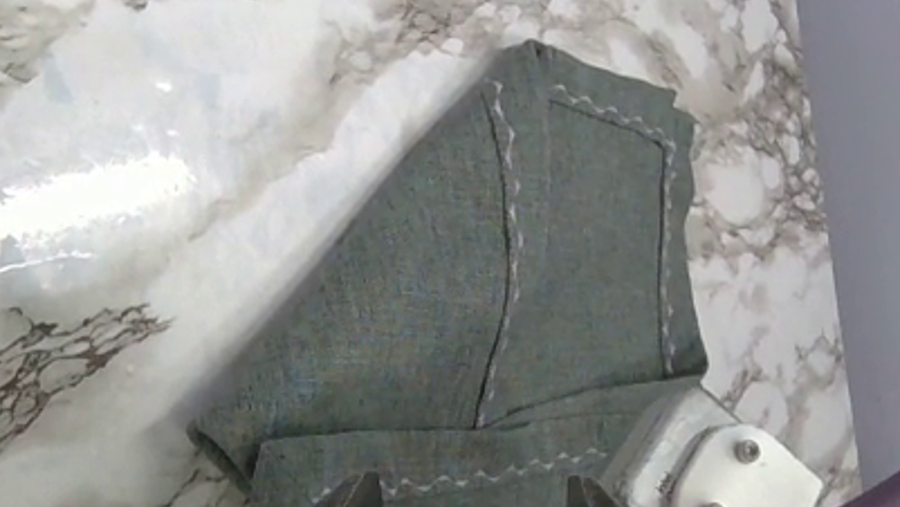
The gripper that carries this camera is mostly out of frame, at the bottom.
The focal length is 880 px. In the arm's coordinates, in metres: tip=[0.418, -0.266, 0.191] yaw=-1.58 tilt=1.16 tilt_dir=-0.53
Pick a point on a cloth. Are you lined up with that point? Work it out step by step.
Cloth: at (474, 348)
Where the gripper would land if lowered vertically: (58, 463)
Error right in the picture: about 0.175 m
Error up in the picture: about 0.045 m
Picture right, in the arm's axes = (cos(yaw), sin(yaw)) = (cos(-1.58), sin(-1.58)) = (-0.009, -1.000)
Picture up, in the arm's axes = (-sin(yaw), cos(yaw)) = (1.000, -0.009)
Move = error right * picture right + error up * picture up = 0.175 * (-0.009, -1.000) + 0.045 * (1.000, -0.009) = (0.043, -0.175) m
Goal = tip + move = (0.418, -0.266) + (0.043, -0.175) = (0.461, -0.441) m
Length of the move = sqrt(0.043^2 + (-0.175)^2) = 0.180 m
Lined up (within 0.02 m)? 0.180 >= 0.02, so no
